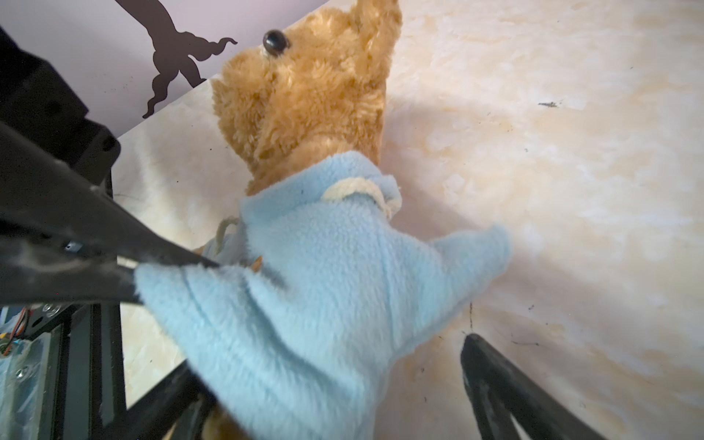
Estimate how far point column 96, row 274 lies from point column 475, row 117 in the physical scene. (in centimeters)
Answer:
About 28.1 centimeters
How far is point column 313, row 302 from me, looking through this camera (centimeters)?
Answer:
About 7.0 centimeters
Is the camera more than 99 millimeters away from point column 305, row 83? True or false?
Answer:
True
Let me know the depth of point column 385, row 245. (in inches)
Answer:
About 3.0 inches
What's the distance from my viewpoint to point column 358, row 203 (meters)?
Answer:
About 0.090 meters
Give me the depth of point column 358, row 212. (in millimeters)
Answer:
About 86 millimeters
